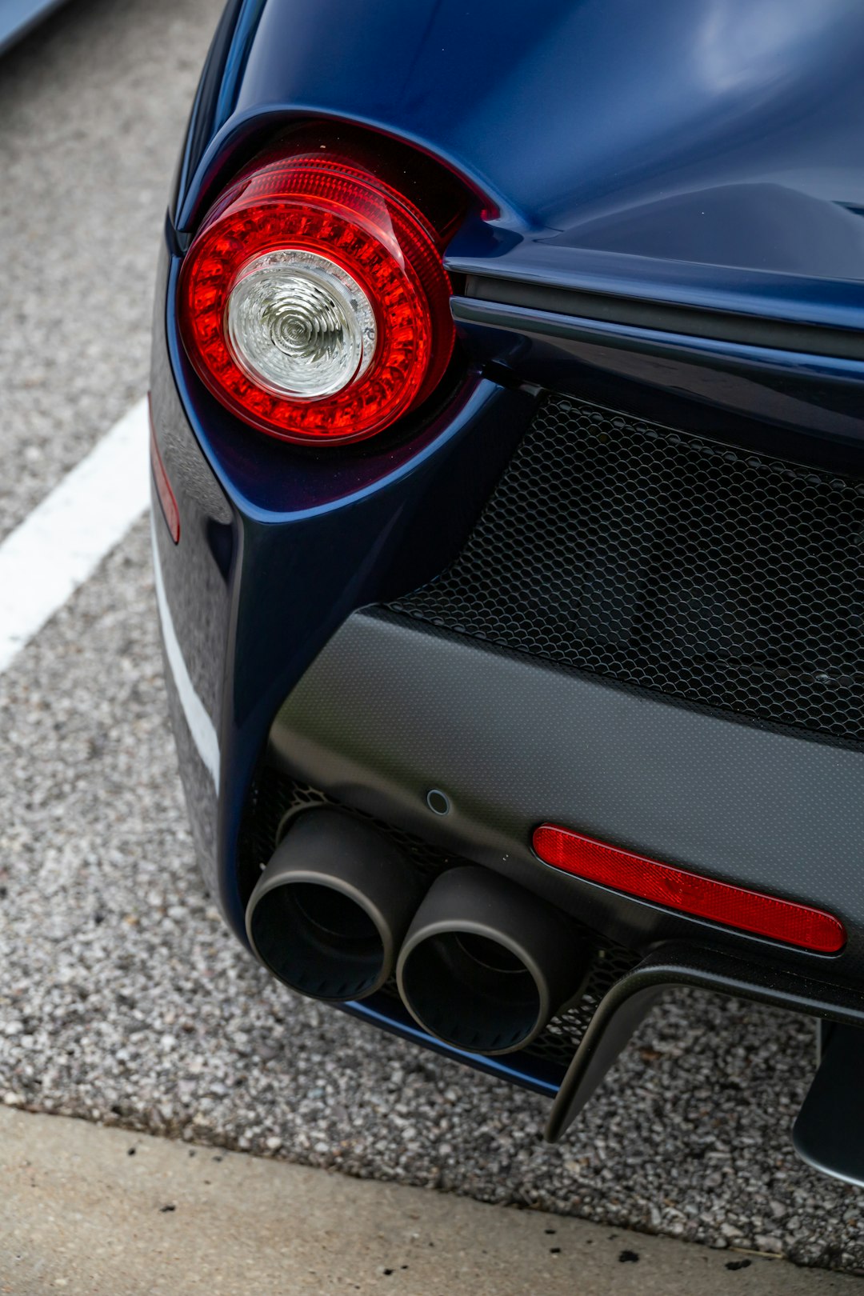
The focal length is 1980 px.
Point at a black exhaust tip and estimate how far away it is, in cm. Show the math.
Location: (332, 906)
Edge pixels: (316, 997), (347, 815)
Size in pixels = √((347 - 316)² + (997 - 815)²) = 185 px
True size ≈ 11.2 cm
Distance from the camera = focal length × true size / size in pixels = 1980 × 11.2 / 185 = 119.9 cm
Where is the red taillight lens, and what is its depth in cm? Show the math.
Location: (690, 890)
Edge pixels: (534, 842), (845, 942)
Size in pixels = √((845 - 534)² + (942 - 842)²) = 327 px
True size ≈ 18.1 cm
Distance from the camera = focal length × true size / size in pixels = 1980 × 18.1 / 327 = 109.6 cm
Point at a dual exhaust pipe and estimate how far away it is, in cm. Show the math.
Location: (414, 934)
Edge pixels: (259, 880), (573, 994)
Size in pixels = √((573 - 259)² + (994 - 880)²) = 334 px
True size ≈ 19.9 cm
Distance from the camera = focal length × true size / size in pixels = 1980 × 19.9 / 334 = 118.0 cm
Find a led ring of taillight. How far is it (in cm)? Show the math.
Location: (316, 301)
Edge pixels: (265, 163), (368, 436)
Size in pixels = √((368 - 265)² + (436 - 163)²) = 292 px
True size ≈ 15.8 cm
Distance from the camera = focal length × true size / size in pixels = 1980 × 15.8 / 292 = 107.1 cm
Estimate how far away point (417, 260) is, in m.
1.054
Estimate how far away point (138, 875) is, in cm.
158.8
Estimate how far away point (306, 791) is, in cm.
121.4
